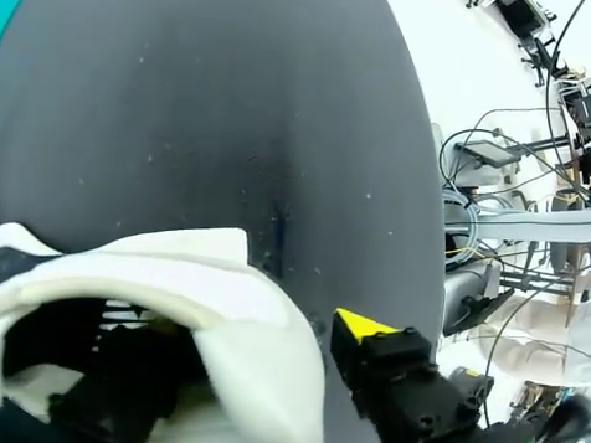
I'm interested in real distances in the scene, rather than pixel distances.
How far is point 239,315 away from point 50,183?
0.152m

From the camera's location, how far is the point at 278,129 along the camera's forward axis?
152 mm

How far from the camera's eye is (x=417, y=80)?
19.4cm

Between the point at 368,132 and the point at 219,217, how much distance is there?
116 mm

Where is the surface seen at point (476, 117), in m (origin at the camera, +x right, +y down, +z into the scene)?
(1.147, -0.630, 1.245)

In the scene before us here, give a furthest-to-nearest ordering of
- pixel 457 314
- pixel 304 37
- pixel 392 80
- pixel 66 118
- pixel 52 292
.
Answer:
pixel 457 314 → pixel 392 80 → pixel 304 37 → pixel 66 118 → pixel 52 292

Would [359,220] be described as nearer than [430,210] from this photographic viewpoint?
Yes

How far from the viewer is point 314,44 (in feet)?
0.533

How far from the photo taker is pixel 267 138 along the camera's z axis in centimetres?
15.0

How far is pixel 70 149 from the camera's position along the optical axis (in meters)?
0.112

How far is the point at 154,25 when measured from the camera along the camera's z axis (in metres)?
0.127

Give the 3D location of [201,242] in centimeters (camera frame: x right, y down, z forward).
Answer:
(-4.9, 1.1, 13.0)

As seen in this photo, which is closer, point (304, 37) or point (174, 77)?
point (174, 77)

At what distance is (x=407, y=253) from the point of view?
0.181 m

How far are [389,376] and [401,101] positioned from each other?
0.194 m

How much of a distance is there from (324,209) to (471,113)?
1.661 m

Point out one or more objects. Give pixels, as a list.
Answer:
- heel wall (257, 387)

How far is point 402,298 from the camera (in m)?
0.180
